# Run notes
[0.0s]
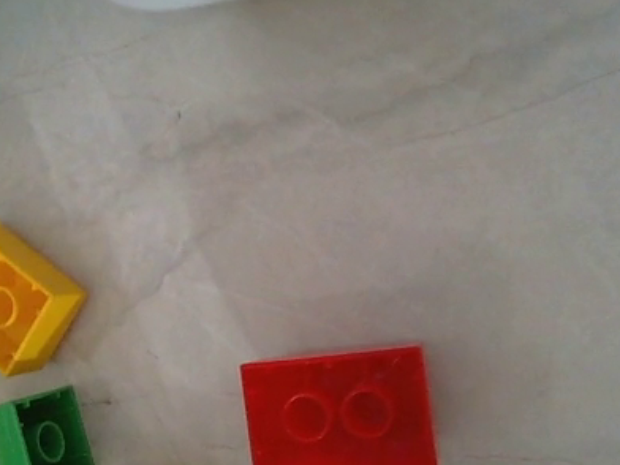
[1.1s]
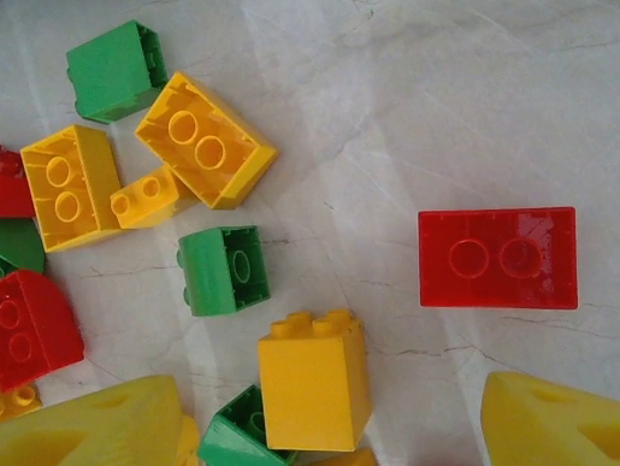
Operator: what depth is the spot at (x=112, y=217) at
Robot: 8.0 inches
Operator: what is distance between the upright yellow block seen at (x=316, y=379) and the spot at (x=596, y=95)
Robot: 5.4 inches
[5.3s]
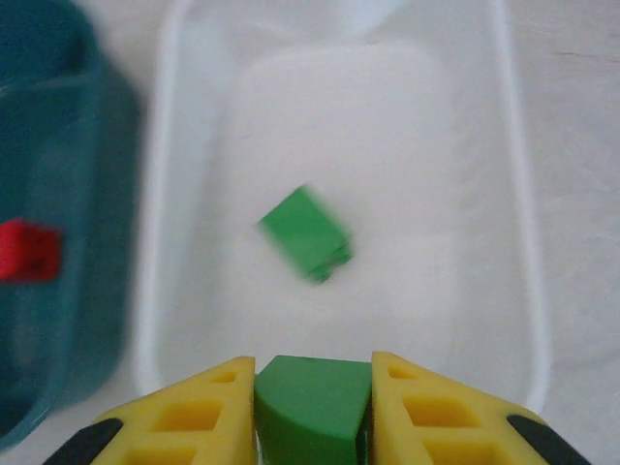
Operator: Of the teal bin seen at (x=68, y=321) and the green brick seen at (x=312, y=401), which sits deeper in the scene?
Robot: the teal bin
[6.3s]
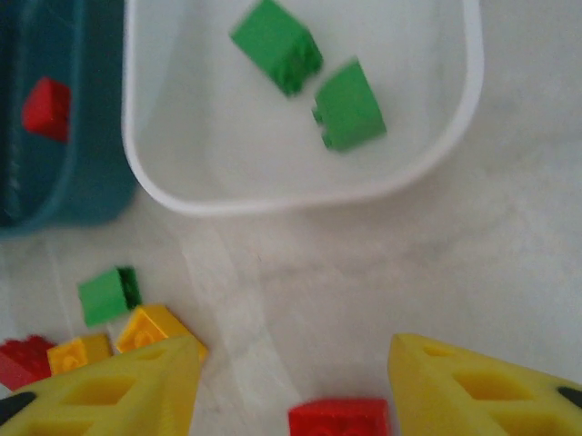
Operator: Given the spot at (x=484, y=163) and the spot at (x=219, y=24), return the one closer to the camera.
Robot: the spot at (x=484, y=163)
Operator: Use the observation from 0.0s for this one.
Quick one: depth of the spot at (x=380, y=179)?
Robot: 7.3 inches
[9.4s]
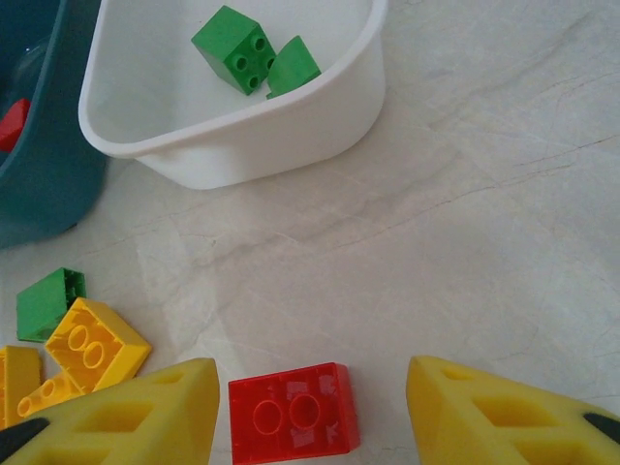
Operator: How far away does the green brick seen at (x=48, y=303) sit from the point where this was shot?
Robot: 8.9 inches
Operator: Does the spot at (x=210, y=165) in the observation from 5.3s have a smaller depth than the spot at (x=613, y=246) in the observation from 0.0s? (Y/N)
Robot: N
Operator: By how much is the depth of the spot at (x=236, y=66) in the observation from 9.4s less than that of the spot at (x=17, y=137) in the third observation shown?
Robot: 1.7 inches
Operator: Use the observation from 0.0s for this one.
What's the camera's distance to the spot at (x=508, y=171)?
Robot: 7.0 inches
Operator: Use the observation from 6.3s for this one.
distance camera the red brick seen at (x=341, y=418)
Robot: 6.7 inches
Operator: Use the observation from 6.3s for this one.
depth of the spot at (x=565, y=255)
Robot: 6.5 inches
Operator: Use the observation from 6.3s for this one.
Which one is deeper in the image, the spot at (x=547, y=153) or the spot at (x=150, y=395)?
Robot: the spot at (x=547, y=153)
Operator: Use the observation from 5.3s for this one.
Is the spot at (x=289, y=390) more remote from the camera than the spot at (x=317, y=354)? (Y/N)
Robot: N
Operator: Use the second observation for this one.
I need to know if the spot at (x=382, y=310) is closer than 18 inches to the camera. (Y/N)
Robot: Y
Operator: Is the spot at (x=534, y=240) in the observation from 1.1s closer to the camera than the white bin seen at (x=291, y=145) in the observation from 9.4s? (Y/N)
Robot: Y
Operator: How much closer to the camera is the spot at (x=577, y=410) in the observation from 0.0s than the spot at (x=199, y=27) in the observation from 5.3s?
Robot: 1.2 inches
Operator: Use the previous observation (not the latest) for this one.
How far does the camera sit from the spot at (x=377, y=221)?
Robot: 7.7 inches
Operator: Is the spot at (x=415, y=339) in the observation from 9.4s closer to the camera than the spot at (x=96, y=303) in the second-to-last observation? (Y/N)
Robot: Y
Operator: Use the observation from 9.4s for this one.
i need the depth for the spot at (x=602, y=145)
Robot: 6.5 inches
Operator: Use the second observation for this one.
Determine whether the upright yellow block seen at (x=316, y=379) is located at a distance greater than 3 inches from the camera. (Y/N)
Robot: Y
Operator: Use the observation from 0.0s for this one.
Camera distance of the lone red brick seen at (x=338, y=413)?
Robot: 6.3 inches
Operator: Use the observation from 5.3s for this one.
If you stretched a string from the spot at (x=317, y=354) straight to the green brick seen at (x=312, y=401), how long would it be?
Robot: 5.5 inches
